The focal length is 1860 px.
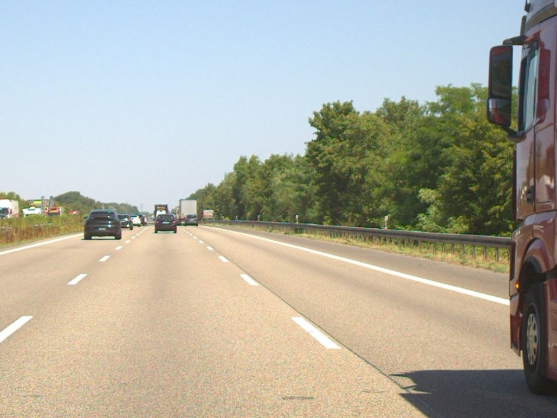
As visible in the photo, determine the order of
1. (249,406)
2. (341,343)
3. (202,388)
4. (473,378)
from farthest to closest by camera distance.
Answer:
(341,343)
(473,378)
(202,388)
(249,406)

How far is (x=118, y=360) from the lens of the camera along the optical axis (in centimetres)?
1780

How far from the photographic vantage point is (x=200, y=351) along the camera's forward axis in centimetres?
1907

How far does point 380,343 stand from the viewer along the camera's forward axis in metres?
20.3

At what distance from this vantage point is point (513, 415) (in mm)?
13489

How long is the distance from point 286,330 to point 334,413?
876cm

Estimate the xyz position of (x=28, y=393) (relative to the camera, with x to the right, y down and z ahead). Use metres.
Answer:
(-1.98, 1.46, 14.64)

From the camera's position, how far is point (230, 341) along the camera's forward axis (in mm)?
20325

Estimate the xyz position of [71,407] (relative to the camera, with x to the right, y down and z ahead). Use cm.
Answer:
(-152, 145, 1360)

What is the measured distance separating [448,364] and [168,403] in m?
4.44

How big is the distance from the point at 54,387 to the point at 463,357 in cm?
495

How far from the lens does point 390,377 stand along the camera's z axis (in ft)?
53.5

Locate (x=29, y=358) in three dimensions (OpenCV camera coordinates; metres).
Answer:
(-2.41, 1.44, 17.90)

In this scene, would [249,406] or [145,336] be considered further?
[145,336]

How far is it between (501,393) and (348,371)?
2142 mm

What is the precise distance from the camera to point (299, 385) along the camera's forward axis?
612 inches

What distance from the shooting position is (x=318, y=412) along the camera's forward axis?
1349 cm

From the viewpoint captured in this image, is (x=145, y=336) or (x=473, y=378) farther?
(x=145, y=336)

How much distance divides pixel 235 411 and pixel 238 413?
0.16 m

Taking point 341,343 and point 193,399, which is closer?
point 193,399

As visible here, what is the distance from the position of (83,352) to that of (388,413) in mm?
6012

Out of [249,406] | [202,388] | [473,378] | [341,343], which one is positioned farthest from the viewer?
[341,343]

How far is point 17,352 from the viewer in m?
18.7
